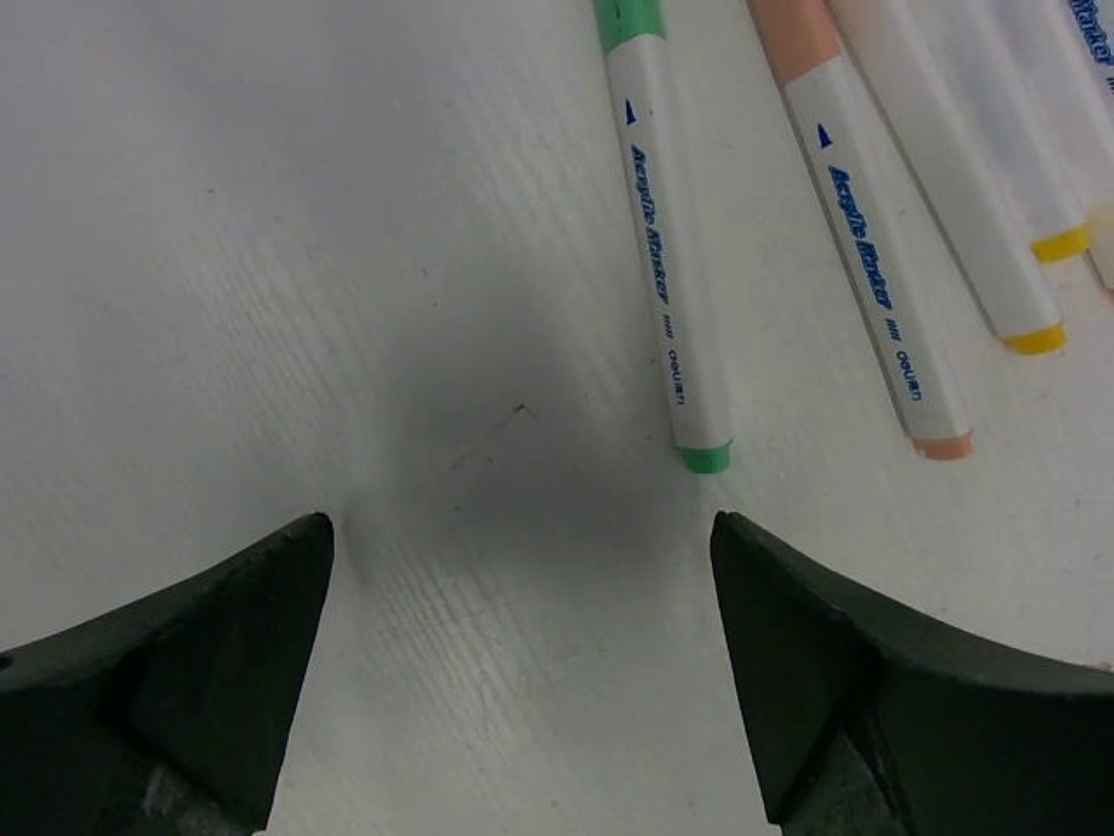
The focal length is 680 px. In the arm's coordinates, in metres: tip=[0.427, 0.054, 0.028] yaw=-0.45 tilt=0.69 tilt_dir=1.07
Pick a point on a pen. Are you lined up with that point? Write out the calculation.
Pen: pixel (705, 436)
Spot straight below the gripper: (530, 516)
Gap right in the picture ≈ 0.039 m
Gap up in the picture ≈ 0.021 m
Picture right, in the arm's axes = (cos(yaw), sin(yaw)) = (cos(-0.45), sin(-0.45)) = (0.900, -0.435)
Picture up, in the arm's axes = (-sin(yaw), cos(yaw)) = (0.435, 0.900)
Move = gap right × picture right + gap up × picture up = 0.039 × (0.900, -0.435) + 0.021 × (0.435, 0.900) = (0.044, 0.002) m
New position = tip + move = (0.427, 0.054) + (0.044, 0.002) = (0.471, 0.056) m
Distance to move = √(0.044² + 0.002²) = 0.044 m
Lined up (within 0.02 m)? 0.044 ≥ 0.02, so no
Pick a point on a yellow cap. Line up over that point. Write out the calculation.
Yellow cap: pixel (1041, 340)
Spot straight below the gripper: (530, 516)
Gap right in the picture ≈ 0.116 m
Gap up in the picture ≈ 0.044 m
Picture right, in the arm's axes = (cos(yaw), sin(yaw)) = (cos(-0.45), sin(-0.45)) = (0.900, -0.435)
Picture up, in the arm's axes = (-sin(yaw), cos(yaw)) = (0.435, 0.900)
Move = gap right × picture right + gap up × picture up = 0.116 × (0.900, -0.435) + 0.044 × (0.435, 0.900) = (0.124, -0.011) m
New position = tip + move = (0.427, 0.054) + (0.124, -0.011) = (0.551, 0.043) m
Distance to move = √(0.124² + (-0.011)²) = 0.124 m
Lined up to begin with (within 0.02 m)? 0.124 ≥ 0.02, so no
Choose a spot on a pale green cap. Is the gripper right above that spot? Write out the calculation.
Pale green cap: pixel (617, 30)
Spot straight below the gripper: (530, 516)
Gap right in the picture ≈ 0.017 m
Gap up in the picture ≈ 0.105 m
Picture right, in the arm's axes = (cos(yaw), sin(yaw)) = (cos(-0.45), sin(-0.45)) = (0.900, -0.435)
Picture up, in the arm's axes = (-sin(yaw), cos(yaw)) = (0.435, 0.900)
Move = gap right × picture right + gap up × picture up = 0.017 × (0.900, -0.435) + 0.105 × (0.435, 0.900) = (0.061, 0.087) m
New position = tip + move = (0.427, 0.054) + (0.061, 0.087) = (0.488, 0.141) m
Distance to move = √(0.061² + 0.087²) = 0.106 m
Lined up (within 0.02 m)? 0.106 ≥ 0.02, so no
